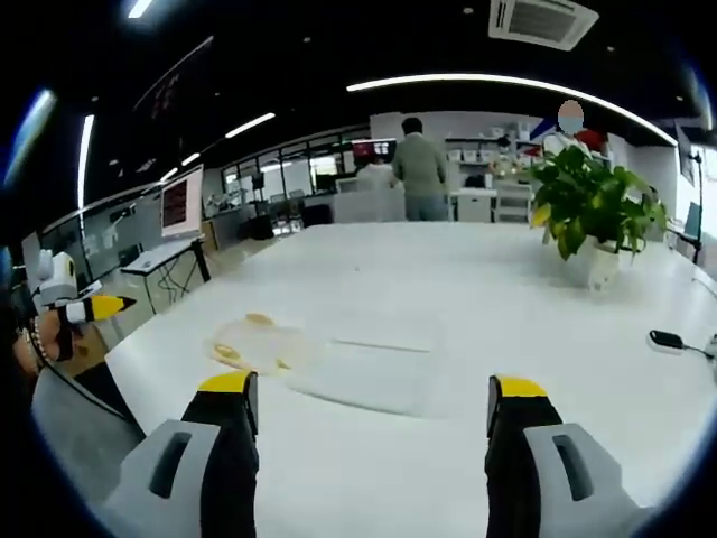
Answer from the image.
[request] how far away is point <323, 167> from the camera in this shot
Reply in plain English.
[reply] Point <323, 167> has a depth from the camera of 5.60 m.
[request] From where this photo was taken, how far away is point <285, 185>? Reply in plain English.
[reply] The distance from the camera to point <285, 185> is 5.50 m.
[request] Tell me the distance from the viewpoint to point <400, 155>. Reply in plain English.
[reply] Measured from the camera, point <400, 155> is 1.96 m away.
